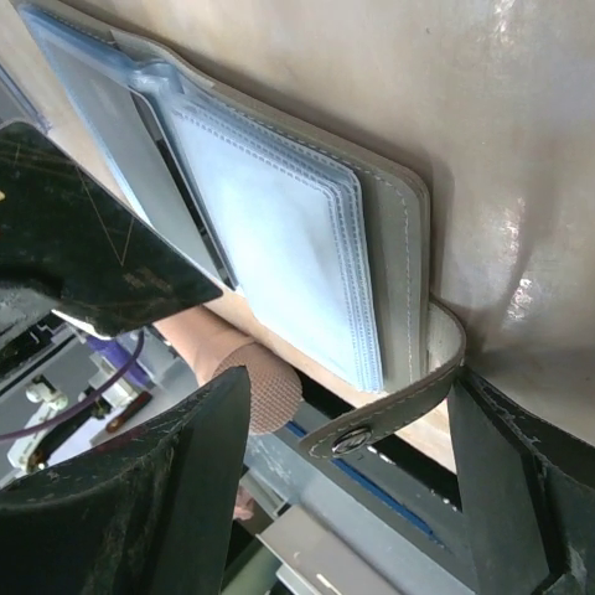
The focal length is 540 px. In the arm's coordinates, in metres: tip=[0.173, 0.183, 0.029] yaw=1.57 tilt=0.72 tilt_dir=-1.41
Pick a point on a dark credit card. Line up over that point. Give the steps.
Dark credit card: pixel (3, 203)
Where the gripper would land: (375, 348)
Offset right in the picture ≈ -0.103 m
Offset up in the picture ≈ 0.023 m
Picture right, in the arm's axes = (cos(yaw), sin(yaw)) = (cos(1.57), sin(1.57)) = (0.001, 1.000)
Picture up, in the arm's axes = (-sin(yaw), cos(yaw)) = (-1.000, 0.001)
Move = offset right * picture right + offset up * picture up = -0.103 * (0.001, 1.000) + 0.023 * (-1.000, 0.001) = (-0.023, -0.103) m
Goal = tip + move = (0.173, 0.183) + (-0.023, -0.103) = (0.150, 0.080) m
Length of the move = sqrt((-0.023)^2 + (-0.103)^2) = 0.106 m
Lined up to begin with (within 0.02 m)? 0.106 >= 0.02, so no
